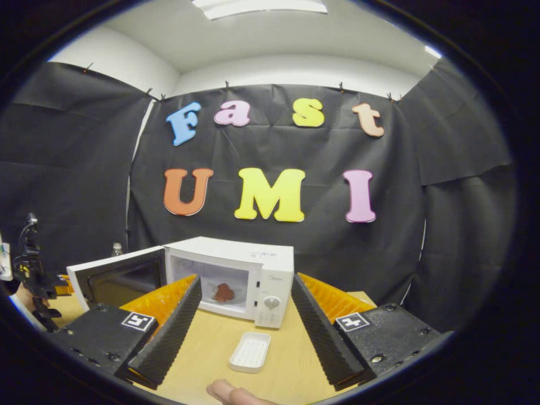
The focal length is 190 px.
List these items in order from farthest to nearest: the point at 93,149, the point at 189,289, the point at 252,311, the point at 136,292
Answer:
the point at 93,149
the point at 252,311
the point at 136,292
the point at 189,289

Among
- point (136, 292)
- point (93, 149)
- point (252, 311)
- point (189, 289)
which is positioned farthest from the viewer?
point (93, 149)

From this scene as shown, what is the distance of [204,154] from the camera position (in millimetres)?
983

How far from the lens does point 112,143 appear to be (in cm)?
81.0

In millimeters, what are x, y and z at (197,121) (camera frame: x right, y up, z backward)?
(-461, 622, -1029)

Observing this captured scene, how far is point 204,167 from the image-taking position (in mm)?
971

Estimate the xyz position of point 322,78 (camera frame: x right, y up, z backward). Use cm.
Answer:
(47.5, 113.0, -109.8)

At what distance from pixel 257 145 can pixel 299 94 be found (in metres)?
0.537

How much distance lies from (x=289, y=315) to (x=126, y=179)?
4.150 ft

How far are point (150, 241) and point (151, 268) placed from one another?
1.958 feet

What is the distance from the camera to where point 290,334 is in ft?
1.331

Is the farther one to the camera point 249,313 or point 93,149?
point 93,149

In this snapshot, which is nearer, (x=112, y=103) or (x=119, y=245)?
(x=119, y=245)

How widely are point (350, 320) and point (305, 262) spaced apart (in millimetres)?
856

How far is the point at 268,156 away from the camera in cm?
97.6

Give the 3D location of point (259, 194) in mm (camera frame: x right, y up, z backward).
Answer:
(-54, 49, -950)

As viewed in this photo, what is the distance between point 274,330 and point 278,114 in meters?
1.211

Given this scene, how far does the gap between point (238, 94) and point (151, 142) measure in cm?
73.9

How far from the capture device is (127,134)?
2.946 ft

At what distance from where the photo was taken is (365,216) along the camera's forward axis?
2.786 ft

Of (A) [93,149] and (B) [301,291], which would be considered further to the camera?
(A) [93,149]

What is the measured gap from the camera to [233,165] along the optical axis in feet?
3.234

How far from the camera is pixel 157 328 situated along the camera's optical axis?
5.6 centimetres
